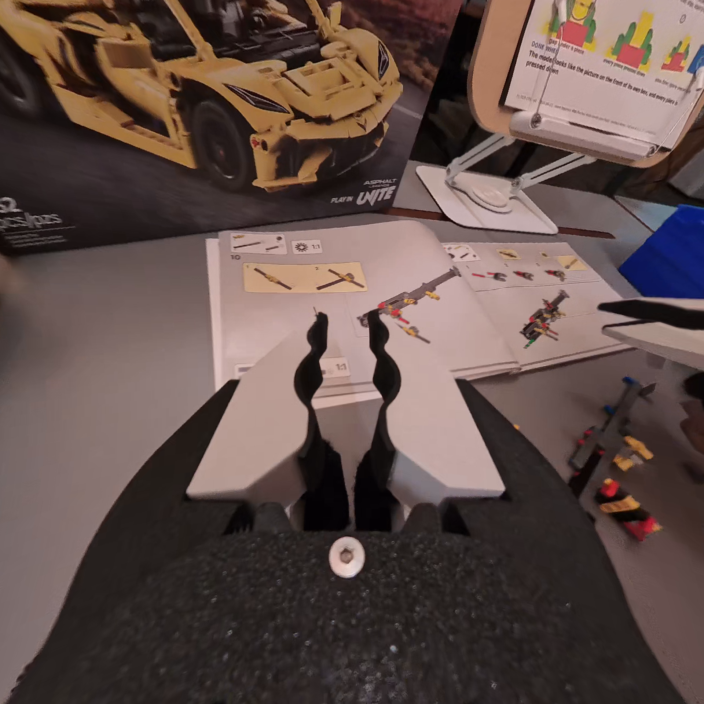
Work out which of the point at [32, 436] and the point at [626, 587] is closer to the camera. The point at [32, 436] is closer.
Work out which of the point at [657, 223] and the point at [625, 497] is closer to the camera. The point at [625, 497] is closer.
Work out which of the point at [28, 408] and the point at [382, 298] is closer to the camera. The point at [28, 408] is closer.
